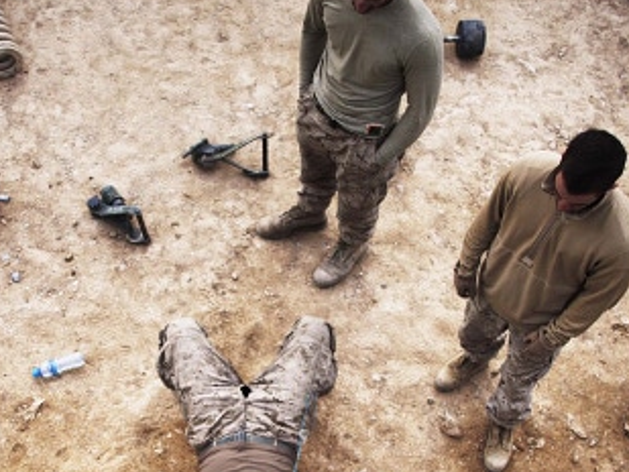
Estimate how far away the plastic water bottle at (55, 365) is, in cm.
493.0
